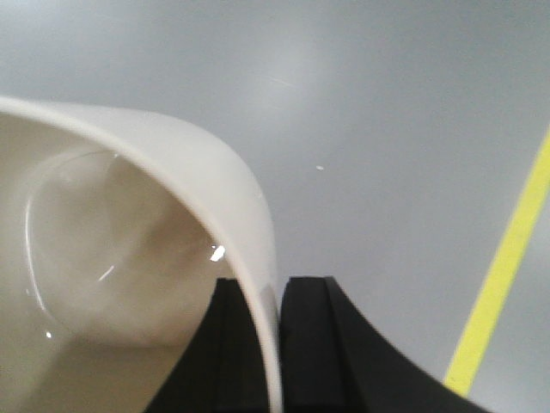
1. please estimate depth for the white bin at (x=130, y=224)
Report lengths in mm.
Estimated at 175 millimeters.
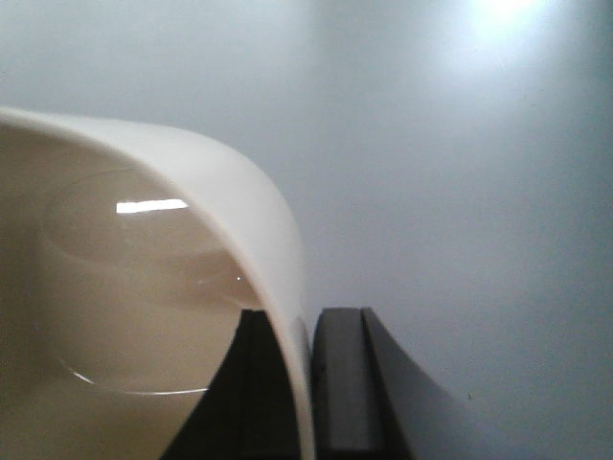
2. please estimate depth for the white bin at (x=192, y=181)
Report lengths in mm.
Estimated at 209 millimeters.
